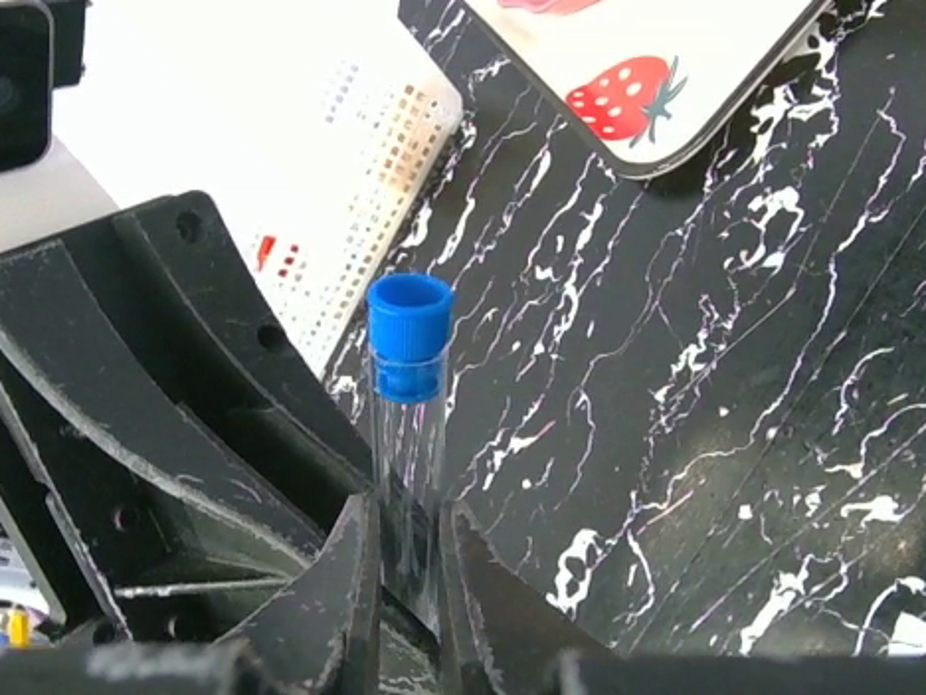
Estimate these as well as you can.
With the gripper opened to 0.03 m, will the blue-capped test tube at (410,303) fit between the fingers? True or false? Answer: True
